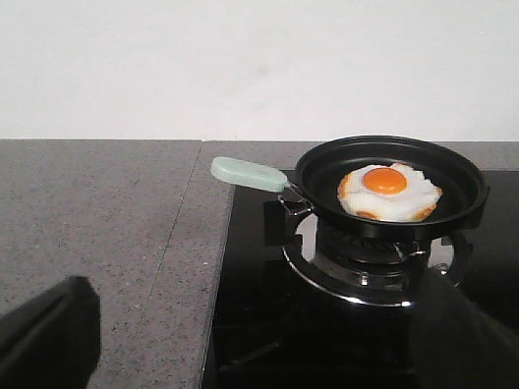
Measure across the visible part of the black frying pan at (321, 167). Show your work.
Physical span ≈ 15.9 cm
Opposite edges: (296, 175), (485, 201)
Apparent span = √((485 - 296)² + (201 - 175)²) = 191 px
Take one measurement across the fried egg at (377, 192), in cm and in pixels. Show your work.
Physical span ≈ 9.2 cm
Opposite edges: (338, 192), (441, 192)
Apparent span = 441 - 338 = 103 px
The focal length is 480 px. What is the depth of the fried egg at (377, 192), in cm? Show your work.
Distance from the camera = focal length · physical span / apparent span = 480 · 9.2 / 103 = 42.9 cm
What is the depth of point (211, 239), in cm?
50.3
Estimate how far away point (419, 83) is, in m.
0.665
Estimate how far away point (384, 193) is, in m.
0.432
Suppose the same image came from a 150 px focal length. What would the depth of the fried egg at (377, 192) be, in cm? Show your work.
Distance from the camera = focal length · physical span / apparent span = 150 · 9.2 / 103 = 13.4 cm
